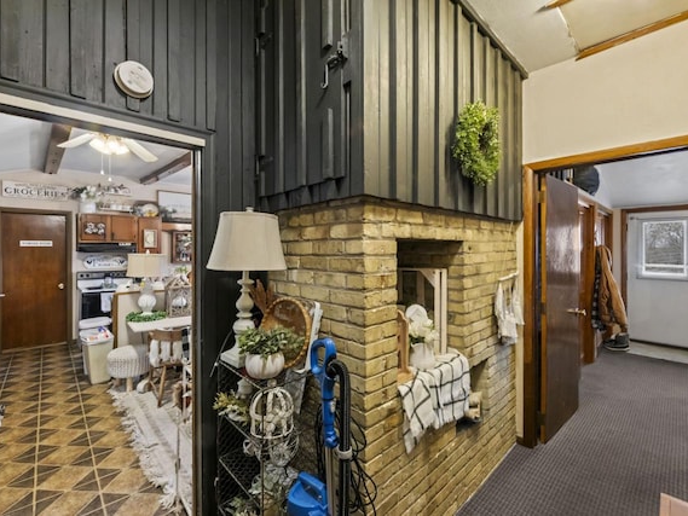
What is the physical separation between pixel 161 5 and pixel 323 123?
0.97m

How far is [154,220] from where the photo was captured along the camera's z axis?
18.9 feet

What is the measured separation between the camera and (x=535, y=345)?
8.37 ft

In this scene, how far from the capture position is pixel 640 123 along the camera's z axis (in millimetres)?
2050

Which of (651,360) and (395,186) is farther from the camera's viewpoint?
(651,360)

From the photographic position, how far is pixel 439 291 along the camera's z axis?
2.06m

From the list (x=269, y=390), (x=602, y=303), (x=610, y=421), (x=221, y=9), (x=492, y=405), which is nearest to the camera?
(x=269, y=390)

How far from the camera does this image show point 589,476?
86.6 inches

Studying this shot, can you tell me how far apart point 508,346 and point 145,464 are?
2.74m

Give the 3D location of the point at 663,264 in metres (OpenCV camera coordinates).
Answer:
(4.75, 0.09, 4.99)

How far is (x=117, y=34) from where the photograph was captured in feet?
4.71

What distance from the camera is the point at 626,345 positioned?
4.94 metres

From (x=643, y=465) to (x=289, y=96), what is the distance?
3.29 m

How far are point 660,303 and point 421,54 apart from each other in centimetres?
573

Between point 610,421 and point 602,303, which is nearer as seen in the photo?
point 610,421

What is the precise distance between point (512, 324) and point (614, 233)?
4.33 m

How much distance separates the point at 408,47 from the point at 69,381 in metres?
4.71

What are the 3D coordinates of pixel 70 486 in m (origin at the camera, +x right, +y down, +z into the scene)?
(-1.76, 1.47, 2.14)

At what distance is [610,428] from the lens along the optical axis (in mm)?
2764

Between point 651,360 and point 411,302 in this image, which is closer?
point 411,302

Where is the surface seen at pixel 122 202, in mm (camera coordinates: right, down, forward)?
(-3697, -928, 5560)

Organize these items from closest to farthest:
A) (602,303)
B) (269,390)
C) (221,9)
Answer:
(269,390) → (221,9) → (602,303)

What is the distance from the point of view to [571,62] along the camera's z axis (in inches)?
91.1
